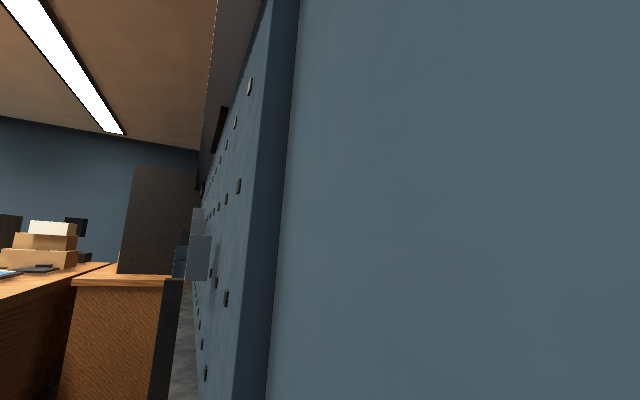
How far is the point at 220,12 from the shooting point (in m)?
0.69

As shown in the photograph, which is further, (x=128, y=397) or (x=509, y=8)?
(x=128, y=397)

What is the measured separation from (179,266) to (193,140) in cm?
489.9

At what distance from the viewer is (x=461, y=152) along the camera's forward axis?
0.16 metres

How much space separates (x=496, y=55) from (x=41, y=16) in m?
3.71

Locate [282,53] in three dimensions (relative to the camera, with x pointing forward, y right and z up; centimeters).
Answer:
(50.7, -6.5, 25.4)

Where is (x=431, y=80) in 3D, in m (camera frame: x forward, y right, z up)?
(0.192, 0.073, 0.078)

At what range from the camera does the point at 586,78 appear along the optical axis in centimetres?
11.3

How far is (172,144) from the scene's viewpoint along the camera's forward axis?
5930 millimetres

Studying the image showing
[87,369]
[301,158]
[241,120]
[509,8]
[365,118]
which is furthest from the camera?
[87,369]

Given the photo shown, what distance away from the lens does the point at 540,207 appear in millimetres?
122

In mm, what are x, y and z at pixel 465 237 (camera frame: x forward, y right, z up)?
(153, 76, -20)

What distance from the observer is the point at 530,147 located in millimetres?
129

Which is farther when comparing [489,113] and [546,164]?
[489,113]

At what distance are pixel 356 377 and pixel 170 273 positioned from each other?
3.37m

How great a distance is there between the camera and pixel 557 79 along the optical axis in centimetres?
12.2

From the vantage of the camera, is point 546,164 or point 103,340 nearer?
point 546,164

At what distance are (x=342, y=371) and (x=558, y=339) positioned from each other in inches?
7.05

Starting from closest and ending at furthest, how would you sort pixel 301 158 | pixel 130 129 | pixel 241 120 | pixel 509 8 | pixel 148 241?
1. pixel 509 8
2. pixel 301 158
3. pixel 241 120
4. pixel 148 241
5. pixel 130 129

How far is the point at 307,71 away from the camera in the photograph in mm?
442

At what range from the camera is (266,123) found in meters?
0.48

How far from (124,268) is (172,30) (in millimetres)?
2333

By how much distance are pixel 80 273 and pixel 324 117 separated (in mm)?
3669
